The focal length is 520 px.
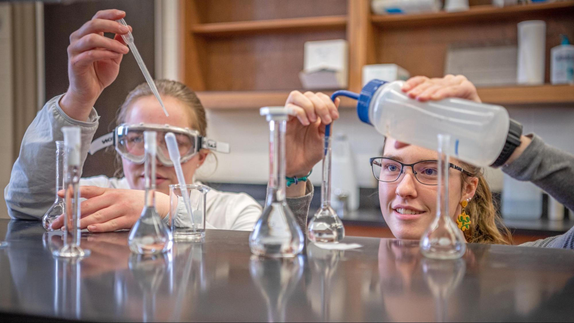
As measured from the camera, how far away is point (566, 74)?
233 cm

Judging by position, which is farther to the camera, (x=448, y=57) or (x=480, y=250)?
(x=448, y=57)

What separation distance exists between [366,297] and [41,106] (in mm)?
1985

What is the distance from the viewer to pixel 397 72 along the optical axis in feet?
8.27

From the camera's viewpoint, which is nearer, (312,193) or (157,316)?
(157,316)

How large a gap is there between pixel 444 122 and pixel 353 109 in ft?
7.23

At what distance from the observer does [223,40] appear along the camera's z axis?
3.21 metres

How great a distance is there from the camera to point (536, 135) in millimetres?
922

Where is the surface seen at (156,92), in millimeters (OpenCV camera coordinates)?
(-251, -132, 1001)

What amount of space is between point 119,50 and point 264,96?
72.5 inches

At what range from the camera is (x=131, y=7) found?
9.29 ft

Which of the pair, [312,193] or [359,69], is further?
[359,69]

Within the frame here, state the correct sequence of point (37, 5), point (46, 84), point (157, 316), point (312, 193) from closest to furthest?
point (157, 316) < point (312, 193) < point (46, 84) < point (37, 5)

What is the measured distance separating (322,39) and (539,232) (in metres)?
1.54

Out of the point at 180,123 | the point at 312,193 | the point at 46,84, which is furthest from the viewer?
the point at 46,84

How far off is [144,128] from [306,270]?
76 centimetres

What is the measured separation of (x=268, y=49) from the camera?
3121 mm

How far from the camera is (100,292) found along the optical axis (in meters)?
0.50

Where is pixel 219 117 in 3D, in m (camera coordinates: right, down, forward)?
(-0.43, -0.28, 3.28)

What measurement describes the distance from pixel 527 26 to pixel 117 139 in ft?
6.51

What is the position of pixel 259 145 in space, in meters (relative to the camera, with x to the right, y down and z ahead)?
(-0.17, -0.10, 3.21)

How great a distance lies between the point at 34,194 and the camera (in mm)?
1118

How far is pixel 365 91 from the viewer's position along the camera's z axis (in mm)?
770
